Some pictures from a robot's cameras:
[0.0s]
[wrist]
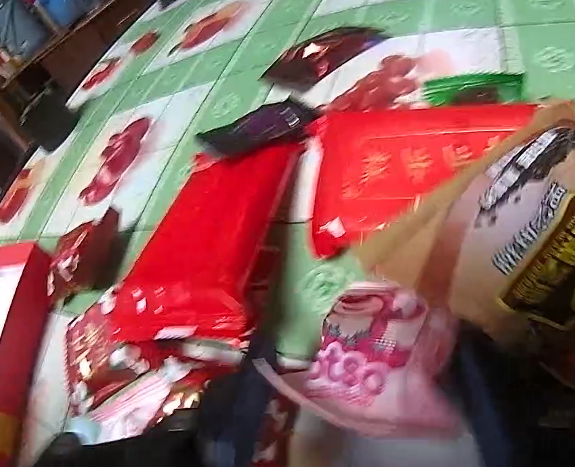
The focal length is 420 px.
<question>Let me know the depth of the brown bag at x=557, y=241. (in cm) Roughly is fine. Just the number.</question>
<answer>8</answer>
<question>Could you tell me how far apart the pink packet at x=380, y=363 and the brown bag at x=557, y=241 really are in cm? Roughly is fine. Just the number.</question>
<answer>5</answer>
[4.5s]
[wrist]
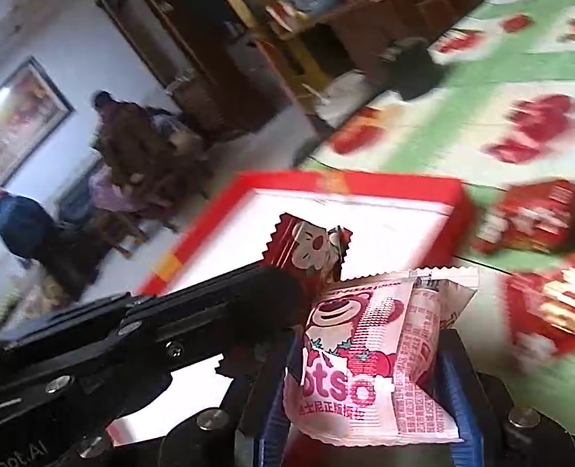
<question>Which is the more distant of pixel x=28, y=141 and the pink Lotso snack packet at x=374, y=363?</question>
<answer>pixel x=28, y=141</answer>
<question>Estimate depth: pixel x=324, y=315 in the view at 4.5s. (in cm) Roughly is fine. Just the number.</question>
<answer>11</answer>
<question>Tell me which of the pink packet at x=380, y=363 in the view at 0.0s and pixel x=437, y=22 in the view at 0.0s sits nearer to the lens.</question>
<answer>pink packet at x=380, y=363 in the view at 0.0s</answer>
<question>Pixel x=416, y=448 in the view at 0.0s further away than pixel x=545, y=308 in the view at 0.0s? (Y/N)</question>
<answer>Y.</answer>
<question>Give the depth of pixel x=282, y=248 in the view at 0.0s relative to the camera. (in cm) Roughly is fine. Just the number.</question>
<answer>18</answer>
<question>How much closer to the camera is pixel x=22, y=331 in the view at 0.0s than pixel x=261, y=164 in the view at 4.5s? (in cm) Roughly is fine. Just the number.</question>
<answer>291</answer>
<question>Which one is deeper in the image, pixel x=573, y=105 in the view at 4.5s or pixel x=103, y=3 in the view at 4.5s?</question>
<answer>pixel x=103, y=3 in the view at 4.5s</answer>
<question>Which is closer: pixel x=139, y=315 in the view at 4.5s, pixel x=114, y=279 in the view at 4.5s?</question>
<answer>pixel x=139, y=315 in the view at 4.5s</answer>
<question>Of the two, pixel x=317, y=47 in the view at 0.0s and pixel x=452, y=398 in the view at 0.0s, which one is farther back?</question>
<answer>pixel x=317, y=47 in the view at 0.0s</answer>
